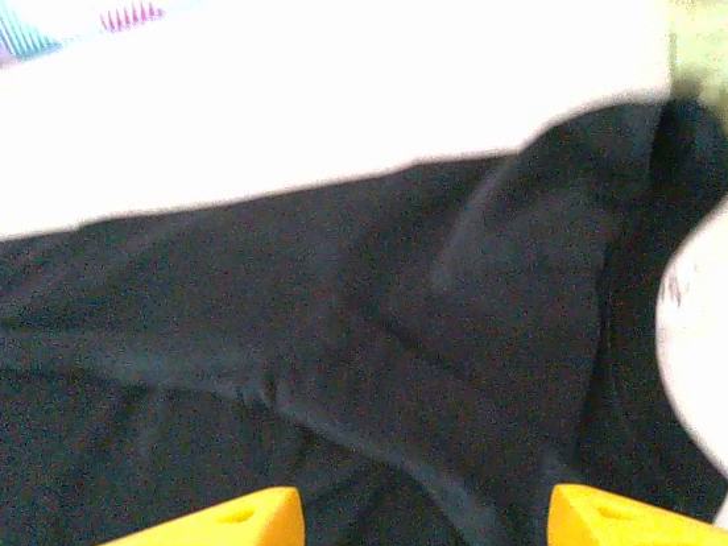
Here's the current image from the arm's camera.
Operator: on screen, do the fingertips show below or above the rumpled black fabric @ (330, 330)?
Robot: The fingertips appear below the rumpled black fabric @ (330, 330) in the photo.
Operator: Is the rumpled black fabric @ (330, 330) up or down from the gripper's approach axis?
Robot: Move the gripper down.
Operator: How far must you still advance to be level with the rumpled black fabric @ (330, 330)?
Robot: About 19.3 centimetres.
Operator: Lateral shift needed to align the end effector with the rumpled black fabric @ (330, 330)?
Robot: I'd say 5.1 centimetres left.
